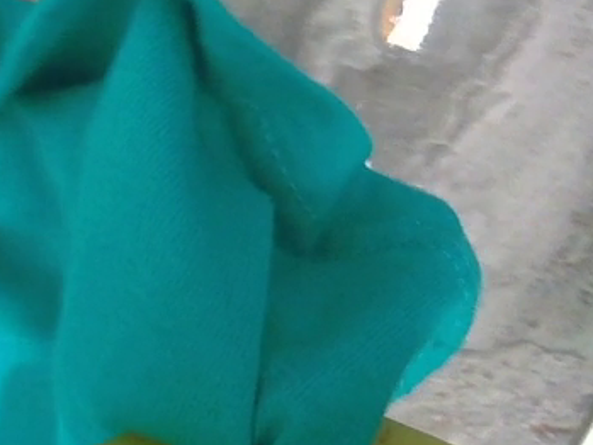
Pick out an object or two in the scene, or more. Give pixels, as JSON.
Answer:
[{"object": "t-shirt", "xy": [169, 257]}]

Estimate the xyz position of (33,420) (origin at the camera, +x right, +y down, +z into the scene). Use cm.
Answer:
(-5.9, 4.4, 14.7)

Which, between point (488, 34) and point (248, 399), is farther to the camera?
point (488, 34)

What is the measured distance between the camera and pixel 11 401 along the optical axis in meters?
0.146

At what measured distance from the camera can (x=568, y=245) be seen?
0.179 m

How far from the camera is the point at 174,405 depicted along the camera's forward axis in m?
0.074

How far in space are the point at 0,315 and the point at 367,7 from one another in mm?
102

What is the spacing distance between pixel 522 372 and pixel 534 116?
0.073 m

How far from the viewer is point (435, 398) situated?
0.613ft

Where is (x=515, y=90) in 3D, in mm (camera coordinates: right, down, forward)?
(52, -31, 159)

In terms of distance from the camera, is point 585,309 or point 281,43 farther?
point 585,309

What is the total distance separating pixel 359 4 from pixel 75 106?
6.4 cm

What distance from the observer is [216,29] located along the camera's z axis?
4.42 inches

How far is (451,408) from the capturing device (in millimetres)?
189

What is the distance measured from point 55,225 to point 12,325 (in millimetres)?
23

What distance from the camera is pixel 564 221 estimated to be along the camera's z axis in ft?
0.577

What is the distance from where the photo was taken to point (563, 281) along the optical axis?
183 mm

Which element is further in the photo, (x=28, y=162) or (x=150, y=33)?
(x=28, y=162)
